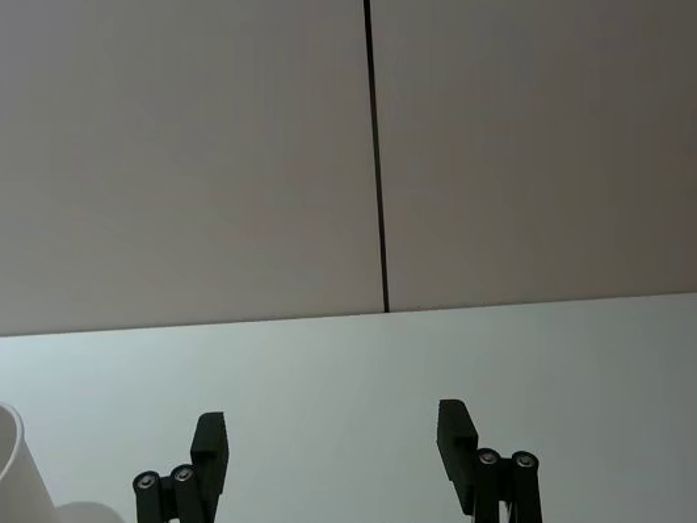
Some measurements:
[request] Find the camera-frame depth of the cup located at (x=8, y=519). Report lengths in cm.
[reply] Approximately 21.8 cm
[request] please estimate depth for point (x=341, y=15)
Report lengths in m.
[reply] Approximately 0.341 m
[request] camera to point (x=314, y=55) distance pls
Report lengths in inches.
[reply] Approximately 14.0 in
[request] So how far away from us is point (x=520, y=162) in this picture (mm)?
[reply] Approximately 394 mm
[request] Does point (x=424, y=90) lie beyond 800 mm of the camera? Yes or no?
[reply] No
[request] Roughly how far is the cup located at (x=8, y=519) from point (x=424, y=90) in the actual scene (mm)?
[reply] Approximately 345 mm
